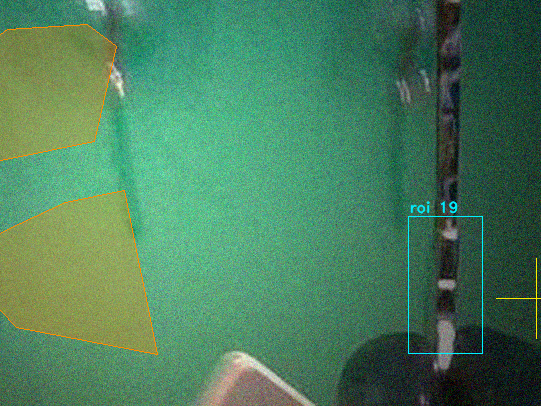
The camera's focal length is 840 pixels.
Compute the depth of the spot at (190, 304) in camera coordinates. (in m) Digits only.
0.30
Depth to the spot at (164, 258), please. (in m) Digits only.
0.28
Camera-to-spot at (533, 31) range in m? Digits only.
0.27
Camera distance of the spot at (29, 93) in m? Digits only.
0.25
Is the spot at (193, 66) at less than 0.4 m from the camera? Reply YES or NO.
YES.
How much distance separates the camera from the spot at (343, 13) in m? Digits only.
0.25
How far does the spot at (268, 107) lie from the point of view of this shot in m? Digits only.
0.26
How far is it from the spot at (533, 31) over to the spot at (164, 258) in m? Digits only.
0.14
